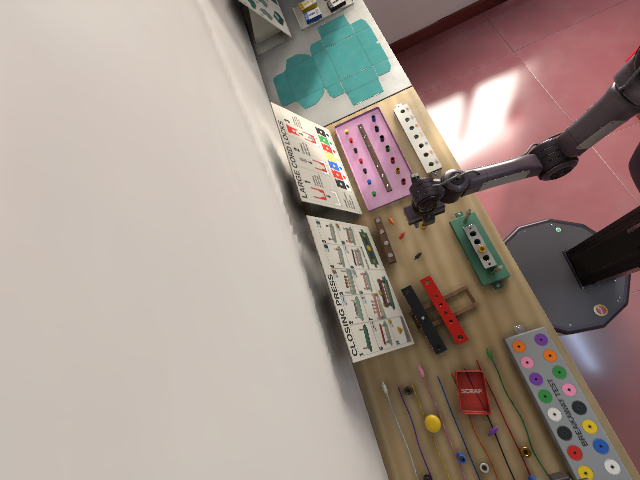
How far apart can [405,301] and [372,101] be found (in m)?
0.83

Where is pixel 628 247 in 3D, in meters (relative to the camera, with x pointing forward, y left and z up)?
(1.019, -1.009, -0.025)

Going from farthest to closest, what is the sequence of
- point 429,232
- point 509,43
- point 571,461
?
point 509,43 > point 429,232 > point 571,461

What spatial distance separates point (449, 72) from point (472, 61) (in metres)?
0.16

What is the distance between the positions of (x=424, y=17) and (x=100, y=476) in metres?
2.73

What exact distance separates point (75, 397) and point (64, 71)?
299mm

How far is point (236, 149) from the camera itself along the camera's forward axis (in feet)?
2.38

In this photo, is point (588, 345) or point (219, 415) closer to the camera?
point (219, 415)

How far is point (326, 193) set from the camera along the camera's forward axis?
1.05 meters

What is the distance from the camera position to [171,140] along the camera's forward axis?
1.482ft

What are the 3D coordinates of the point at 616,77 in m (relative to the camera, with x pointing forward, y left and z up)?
(0.645, -0.614, 0.337)

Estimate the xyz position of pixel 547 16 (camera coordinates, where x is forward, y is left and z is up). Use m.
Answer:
(2.081, -1.520, 1.493)

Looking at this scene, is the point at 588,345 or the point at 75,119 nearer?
the point at 75,119

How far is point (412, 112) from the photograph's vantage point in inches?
48.21

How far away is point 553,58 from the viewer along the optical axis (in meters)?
1.98

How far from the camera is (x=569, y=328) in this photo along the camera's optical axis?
1.31 m

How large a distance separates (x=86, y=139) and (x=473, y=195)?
106.4cm

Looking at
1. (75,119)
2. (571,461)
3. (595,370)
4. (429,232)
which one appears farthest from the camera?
(595,370)

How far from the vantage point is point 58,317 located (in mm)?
212

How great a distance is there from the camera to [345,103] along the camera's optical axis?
133.2cm

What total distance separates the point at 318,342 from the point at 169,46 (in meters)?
0.69

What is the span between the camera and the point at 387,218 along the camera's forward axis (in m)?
1.12

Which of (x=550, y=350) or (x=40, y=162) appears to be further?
(x=550, y=350)
